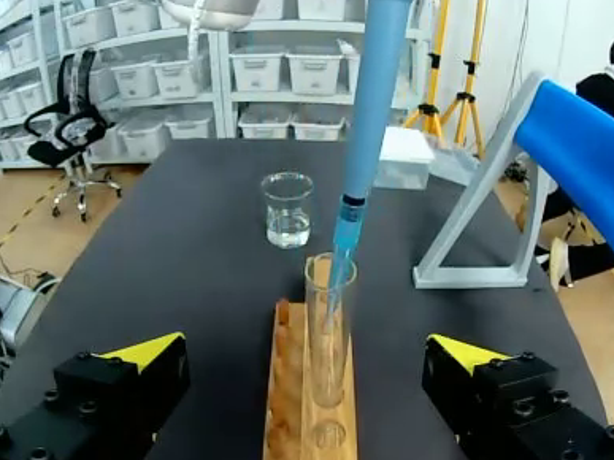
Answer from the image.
Answer this for the image: pixel (332, 7) closer to the camera than pixel (460, 37)? Yes or no? -> Yes.
In this photo, does pixel (484, 69) lie less than 10 ft from the point the shot was taken from? Yes or no? -> Yes.
Does pixel (207, 156) or pixel (514, 243) sit farther from the camera? Answer in a sentence. -> My answer is pixel (207, 156).
Which is nearest the camera out of pixel (395, 97) and pixel (333, 162)? Answer in a sentence. -> Pixel (333, 162) is closer.
Work out how far pixel (207, 156) is from pixel (460, 37). In feet, please. Tell me briefly. -> roughly 6.8 ft
